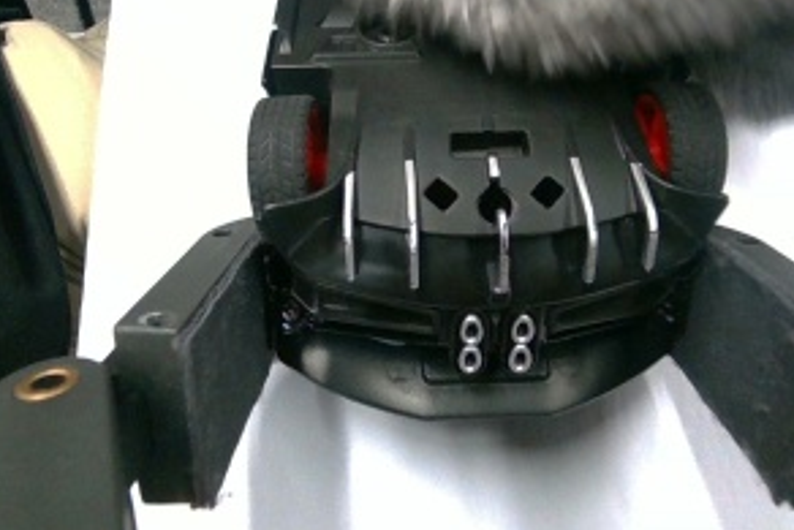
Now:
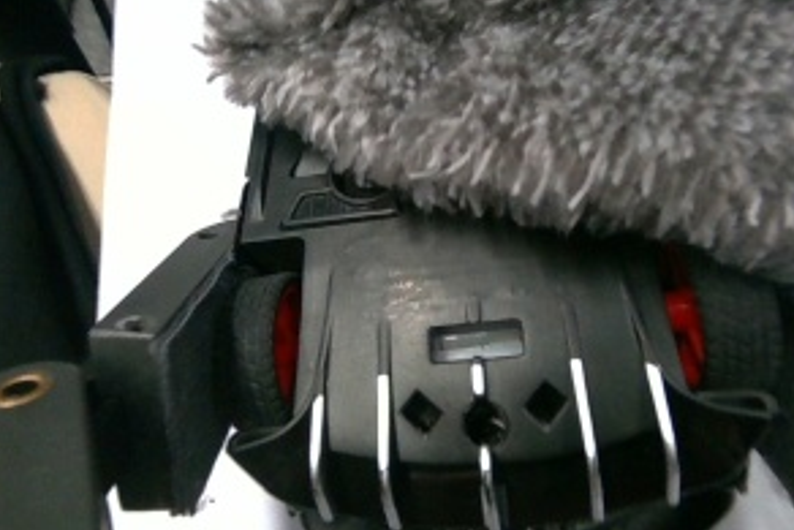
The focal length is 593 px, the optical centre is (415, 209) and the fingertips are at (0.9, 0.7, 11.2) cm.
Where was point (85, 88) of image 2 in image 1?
[48, 37]
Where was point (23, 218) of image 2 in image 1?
out of view
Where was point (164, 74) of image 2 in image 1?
[164, 6]
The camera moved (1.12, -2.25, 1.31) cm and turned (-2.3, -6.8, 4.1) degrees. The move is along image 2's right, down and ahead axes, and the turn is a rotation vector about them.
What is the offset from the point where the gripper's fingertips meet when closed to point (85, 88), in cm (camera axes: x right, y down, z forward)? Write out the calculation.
Match in image 1: (48, 37)
Lens distortion: small
Without the rotation = (48, 37) rotated by (2.3, 6.8, -4.1) degrees = (124, 46)
Shift in y = 46 - 88 = -42 px
Pixels from centre = 46 - 209 = -163 px
Depth = (focal length × move down - pixels from centre × move ahead) / shift = (593 × (-2.25) - (-163) × 1.31) / (-42) = (-1334.25 - (-213.53)) / (-42) = -1120.72 / (-42) = 26.7 cm
Right of the camera ≈ -15.0 cm
Down from the camera ≈ -5.5 cm
Offset = (right, down, depth) - fingertips = (-15.0, -5.5, 26.7) - (0.9, 0.7, 11.2) = (-15.9, -6.2, 15.5) cm
Between the fingers? no
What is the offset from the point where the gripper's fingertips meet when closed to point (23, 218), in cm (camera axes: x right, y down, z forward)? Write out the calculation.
Match in image 1: out of view, so can't triangulate
Depth ≈ 21.8 cm
Right of the camera ≈ -14.6 cm
Down from the camera ≈ 0.4 cm
Offset = (right, down, depth) - fingertips = (-14.6, 0.4, 21.8) - (0.9, 0.7, 11.2) = (-15.5, -0.3, 10.6) cm
Between the fingers? no
